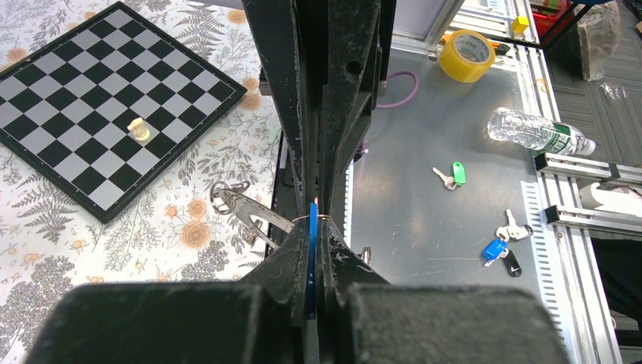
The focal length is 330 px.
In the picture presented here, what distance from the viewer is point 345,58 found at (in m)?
0.14

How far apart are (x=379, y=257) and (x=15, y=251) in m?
0.53

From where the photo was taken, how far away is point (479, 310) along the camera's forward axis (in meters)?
0.03

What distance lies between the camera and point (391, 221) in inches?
21.89

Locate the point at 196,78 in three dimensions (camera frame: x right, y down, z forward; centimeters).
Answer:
(-22.7, -19.2, 58.3)

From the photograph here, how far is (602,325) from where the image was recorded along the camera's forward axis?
54.7 cm

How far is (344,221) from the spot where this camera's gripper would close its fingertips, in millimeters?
396

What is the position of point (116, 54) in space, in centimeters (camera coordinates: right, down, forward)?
(-36.8, -23.4, 57.6)

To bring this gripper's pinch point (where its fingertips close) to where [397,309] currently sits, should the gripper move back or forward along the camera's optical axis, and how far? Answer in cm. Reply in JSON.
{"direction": "back", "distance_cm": 11.7}

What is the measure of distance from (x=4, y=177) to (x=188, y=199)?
0.27 metres

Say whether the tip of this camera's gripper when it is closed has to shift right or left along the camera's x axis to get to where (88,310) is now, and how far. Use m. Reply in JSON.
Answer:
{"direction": "left", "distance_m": 0.021}

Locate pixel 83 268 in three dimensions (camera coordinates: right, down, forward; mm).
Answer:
(-339, 117, 457)

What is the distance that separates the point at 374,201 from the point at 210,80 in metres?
0.36

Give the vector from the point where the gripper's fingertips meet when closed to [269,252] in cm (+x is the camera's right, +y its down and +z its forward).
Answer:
(-8.1, 8.4, 35.6)

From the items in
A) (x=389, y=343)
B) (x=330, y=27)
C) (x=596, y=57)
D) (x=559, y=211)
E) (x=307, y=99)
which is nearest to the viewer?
(x=389, y=343)

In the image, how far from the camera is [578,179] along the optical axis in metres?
0.66

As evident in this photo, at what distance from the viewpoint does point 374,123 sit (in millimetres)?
627

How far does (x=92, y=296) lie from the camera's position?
0.107 feet

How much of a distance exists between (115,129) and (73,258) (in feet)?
0.68

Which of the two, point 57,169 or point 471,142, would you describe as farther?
point 471,142

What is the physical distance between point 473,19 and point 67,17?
2.892ft

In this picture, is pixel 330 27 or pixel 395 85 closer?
pixel 330 27

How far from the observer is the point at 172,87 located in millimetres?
568

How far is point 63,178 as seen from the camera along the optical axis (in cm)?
48.1

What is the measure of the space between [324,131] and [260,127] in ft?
1.50

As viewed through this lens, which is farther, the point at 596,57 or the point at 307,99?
the point at 596,57

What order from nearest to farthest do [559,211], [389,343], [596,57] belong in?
1. [389,343]
2. [559,211]
3. [596,57]
